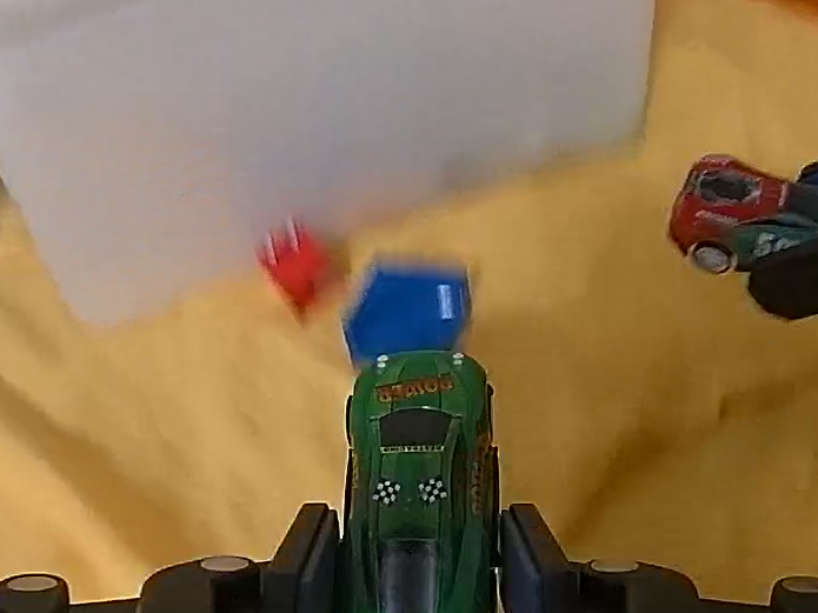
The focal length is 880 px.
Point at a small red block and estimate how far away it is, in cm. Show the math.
Location: (300, 258)
Opposite edges: (268, 237), (323, 292)
Size in the image = √((323 − 268)² + (292 − 237)²) = 78 px
Actual size ≈ 2.6 cm
Distance from the camera = focal length × actual size / size in the image = 880 × 2.6 / 78 = 29.3 cm
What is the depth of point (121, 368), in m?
0.284
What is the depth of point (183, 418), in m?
0.267
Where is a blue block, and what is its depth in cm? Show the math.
Location: (406, 305)
Opposite edges: (344, 320), (469, 297)
Size in the image = √((469 − 344)² + (320 − 297)²) = 127 px
Actual size ≈ 3.9 cm
Distance from the camera = focal length × actual size / size in the image = 880 × 3.9 / 127 = 27.0 cm
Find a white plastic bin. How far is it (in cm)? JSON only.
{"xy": [300, 34], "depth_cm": 25.5}
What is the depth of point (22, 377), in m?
0.282
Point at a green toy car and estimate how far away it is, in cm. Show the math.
Location: (418, 505)
Opposite edges: (344, 508), (498, 512)
Size in the image = √((498 − 344)² + (512 − 508)²) = 154 px
Actual size ≈ 2.5 cm
Distance from the camera = focal length × actual size / size in the image = 880 × 2.5 / 154 = 14.3 cm
